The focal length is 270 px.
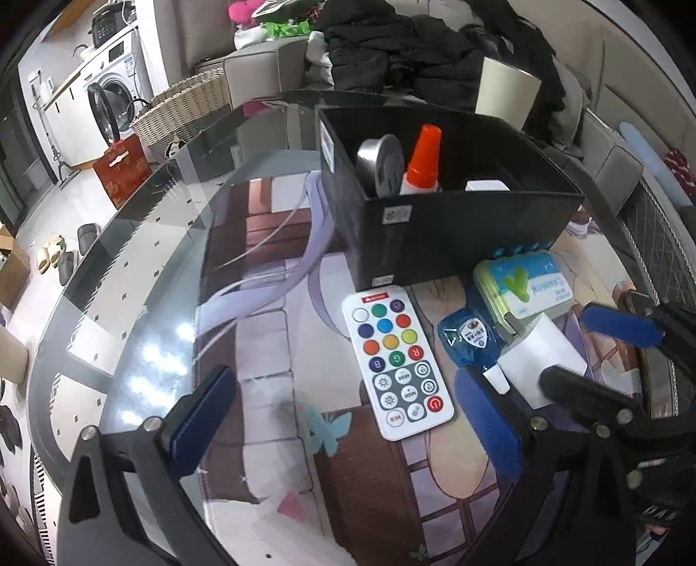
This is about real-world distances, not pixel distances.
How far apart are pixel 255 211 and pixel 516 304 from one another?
201 millimetres

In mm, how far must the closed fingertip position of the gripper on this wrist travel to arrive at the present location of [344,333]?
20

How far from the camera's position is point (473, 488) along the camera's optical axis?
0.324 ft

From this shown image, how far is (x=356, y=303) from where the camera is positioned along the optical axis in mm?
152

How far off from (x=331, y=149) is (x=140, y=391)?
19.0 cm

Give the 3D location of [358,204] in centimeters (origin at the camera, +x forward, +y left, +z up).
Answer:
(11.0, -0.5, 3.6)

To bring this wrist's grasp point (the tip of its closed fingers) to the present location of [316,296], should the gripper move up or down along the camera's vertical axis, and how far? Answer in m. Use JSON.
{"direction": "up", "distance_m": 0.031}

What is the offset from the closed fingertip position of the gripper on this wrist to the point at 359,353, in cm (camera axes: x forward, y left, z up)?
(0.7, -0.7, 0.1)

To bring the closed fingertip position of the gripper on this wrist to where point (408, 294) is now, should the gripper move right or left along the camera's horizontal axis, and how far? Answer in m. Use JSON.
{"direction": "right", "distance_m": 0.039}

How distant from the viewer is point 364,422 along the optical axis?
122 mm

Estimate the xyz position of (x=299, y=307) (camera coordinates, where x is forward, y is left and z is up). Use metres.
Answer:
(0.156, 0.028, -0.010)

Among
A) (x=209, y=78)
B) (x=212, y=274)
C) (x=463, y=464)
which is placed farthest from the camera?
(x=209, y=78)

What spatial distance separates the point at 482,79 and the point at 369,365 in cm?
37.1

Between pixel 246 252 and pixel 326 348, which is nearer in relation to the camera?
pixel 326 348

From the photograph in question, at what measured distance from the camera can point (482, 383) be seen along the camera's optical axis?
8.6 cm

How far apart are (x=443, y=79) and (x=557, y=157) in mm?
418

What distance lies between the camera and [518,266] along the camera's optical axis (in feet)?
0.507

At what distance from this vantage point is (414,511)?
9.5 centimetres

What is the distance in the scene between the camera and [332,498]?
0.327ft

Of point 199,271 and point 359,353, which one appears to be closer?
point 359,353

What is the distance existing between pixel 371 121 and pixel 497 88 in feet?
0.712

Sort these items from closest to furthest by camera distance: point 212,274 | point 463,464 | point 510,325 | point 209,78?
point 463,464
point 510,325
point 212,274
point 209,78

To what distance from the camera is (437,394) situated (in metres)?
0.124

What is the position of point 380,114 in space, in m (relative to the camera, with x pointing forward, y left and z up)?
(0.167, -0.025, 0.130)

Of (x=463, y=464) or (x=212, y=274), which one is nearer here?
(x=463, y=464)

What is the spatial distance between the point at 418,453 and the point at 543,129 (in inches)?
34.99

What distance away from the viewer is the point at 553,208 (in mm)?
128
